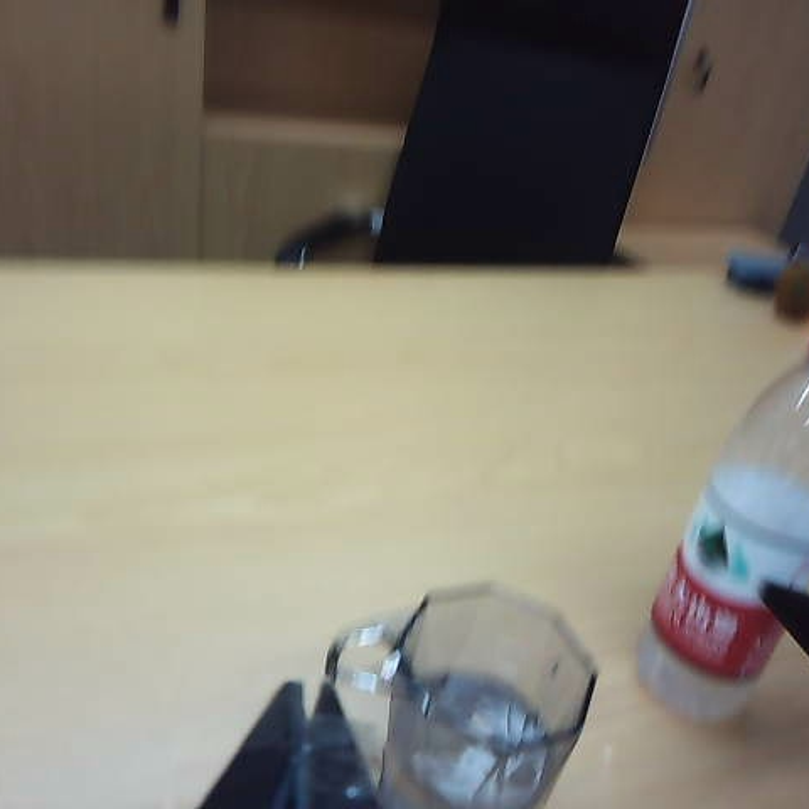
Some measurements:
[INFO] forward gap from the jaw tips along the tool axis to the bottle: 23.6 centimetres.
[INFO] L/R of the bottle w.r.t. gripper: Right.
